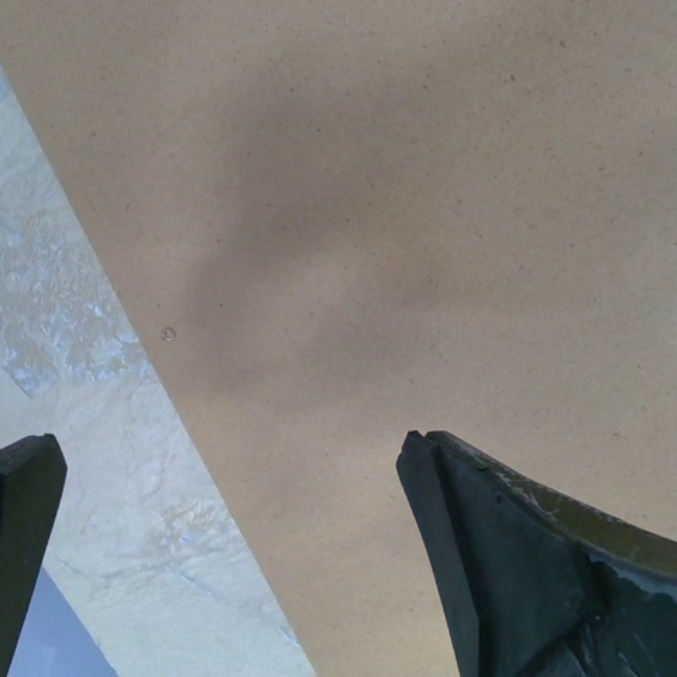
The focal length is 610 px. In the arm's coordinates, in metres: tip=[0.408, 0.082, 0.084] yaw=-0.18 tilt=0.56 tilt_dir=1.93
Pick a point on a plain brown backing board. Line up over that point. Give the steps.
Plain brown backing board: pixel (474, 219)
Spot straight below the gripper: (305, 353)
Offset right in the image ≈ 0.049 m
Offset up in the image ≈ 0.049 m
Image right, in the arm's axes = (cos(yaw), sin(yaw)) = (cos(-0.18), sin(-0.18)) = (0.984, -0.179)
Image up, in the arm's axes = (-sin(yaw), cos(yaw)) = (0.179, 0.984)
Move = offset right × image right + offset up × image up = 0.049 × (0.984, -0.179) + 0.049 × (0.179, 0.984) = (0.057, 0.039) m
Goal = tip + move = (0.408, 0.082) + (0.057, 0.039) = (0.465, 0.121) m
Length of the move = √(0.057² + 0.039²) = 0.069 m
Lined up before the move (within 0.02 m)? 0.069 ≥ 0.02, so no
